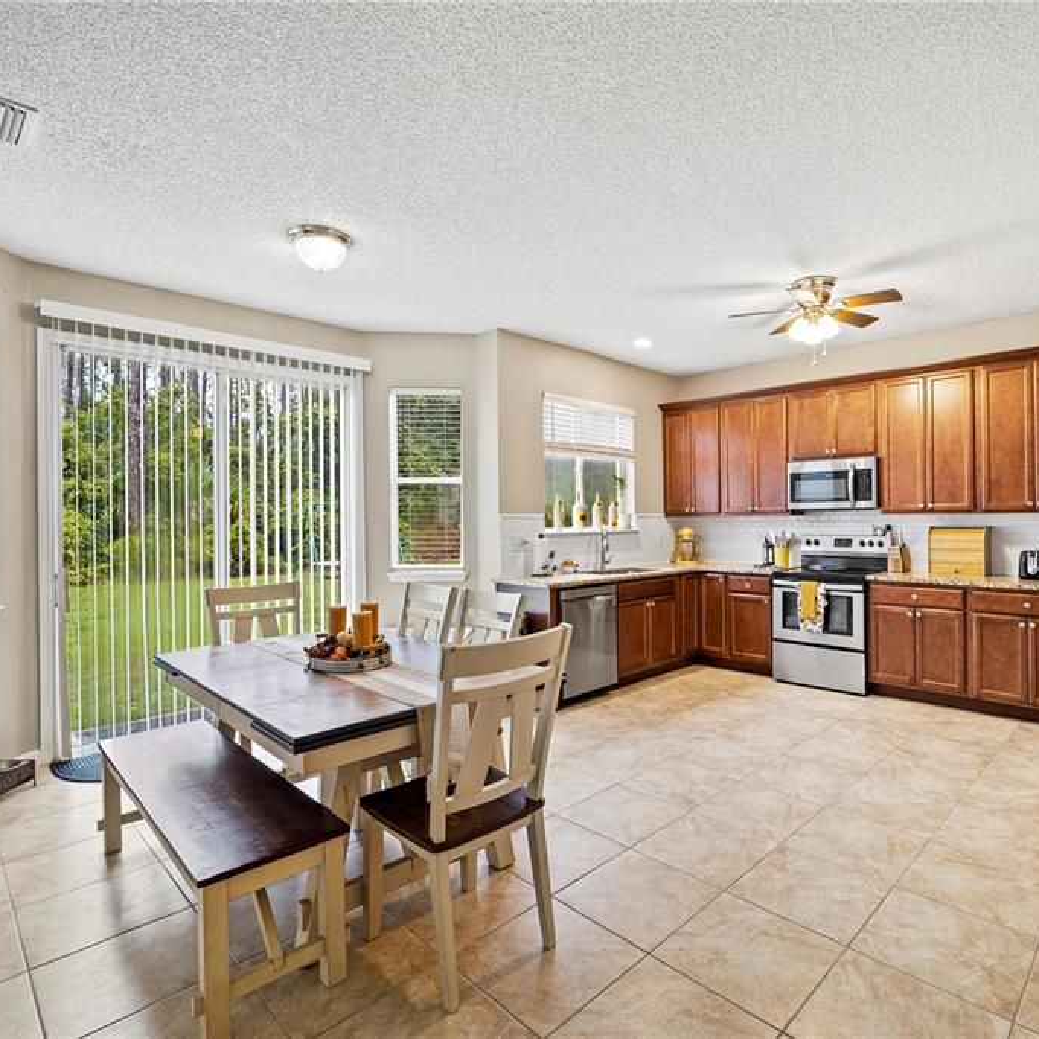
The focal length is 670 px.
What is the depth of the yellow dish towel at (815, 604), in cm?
520.7
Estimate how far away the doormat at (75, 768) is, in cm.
359.8
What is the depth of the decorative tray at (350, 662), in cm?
268.4
